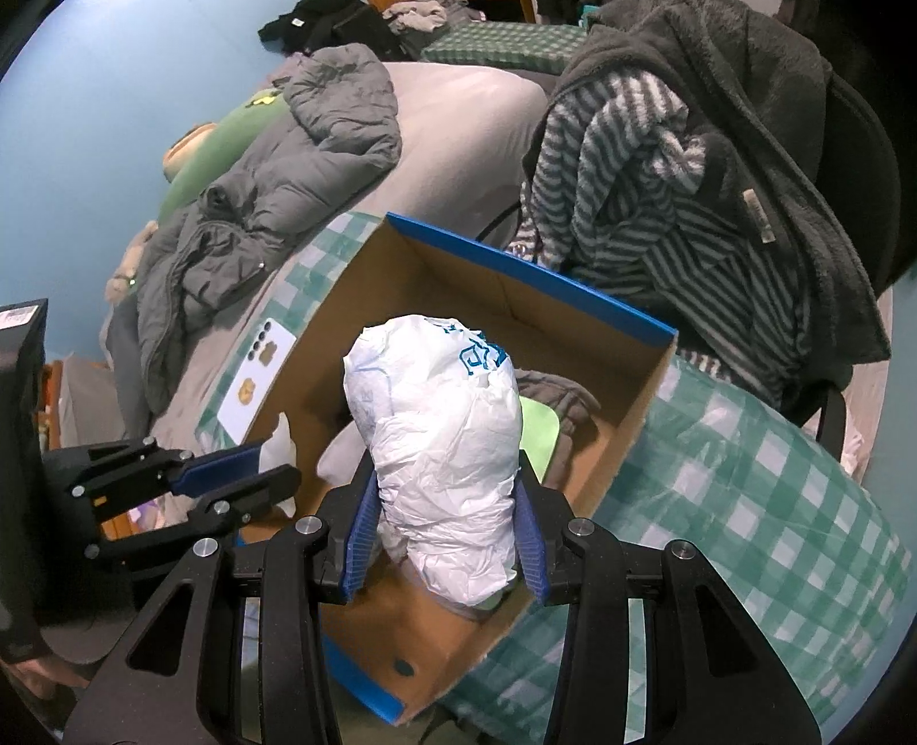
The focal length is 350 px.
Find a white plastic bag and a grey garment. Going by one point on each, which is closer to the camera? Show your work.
White plastic bag: pixel (431, 391), depth: about 10.8 cm
Grey garment: pixel (339, 138), depth: about 70.0 cm
Compare the depths: 10.8 < 70.0
Closer: white plastic bag
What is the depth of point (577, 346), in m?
0.269
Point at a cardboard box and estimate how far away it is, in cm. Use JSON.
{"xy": [399, 650], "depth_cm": 22.6}
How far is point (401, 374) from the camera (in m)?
0.111
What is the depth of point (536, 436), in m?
0.224
